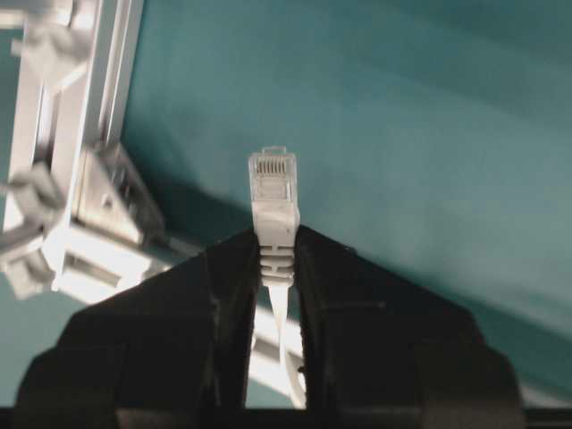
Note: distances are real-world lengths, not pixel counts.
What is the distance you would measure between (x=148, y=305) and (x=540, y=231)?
15.9cm

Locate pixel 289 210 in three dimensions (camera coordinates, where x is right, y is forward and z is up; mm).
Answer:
(2, 148, 3)

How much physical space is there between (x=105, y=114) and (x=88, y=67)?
24mm

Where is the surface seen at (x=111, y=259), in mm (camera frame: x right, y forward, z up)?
(-67, 228, -14)

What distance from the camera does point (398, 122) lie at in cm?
20.9

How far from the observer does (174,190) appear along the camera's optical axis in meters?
0.24

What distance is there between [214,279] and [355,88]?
0.418ft

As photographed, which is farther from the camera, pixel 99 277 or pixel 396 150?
pixel 99 277

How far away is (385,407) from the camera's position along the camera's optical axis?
0.226ft

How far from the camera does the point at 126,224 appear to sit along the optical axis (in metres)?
0.23

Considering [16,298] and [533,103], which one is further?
[16,298]

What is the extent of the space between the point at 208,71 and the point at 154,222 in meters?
0.07

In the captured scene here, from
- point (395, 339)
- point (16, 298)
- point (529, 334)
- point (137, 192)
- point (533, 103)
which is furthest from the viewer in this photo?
point (16, 298)

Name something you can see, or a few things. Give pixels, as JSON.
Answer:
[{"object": "cable", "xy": [273, 201]}]

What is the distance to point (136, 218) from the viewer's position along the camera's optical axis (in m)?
0.23

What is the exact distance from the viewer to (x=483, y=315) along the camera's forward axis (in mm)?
217

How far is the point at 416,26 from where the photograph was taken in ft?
0.65

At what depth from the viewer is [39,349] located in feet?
0.97
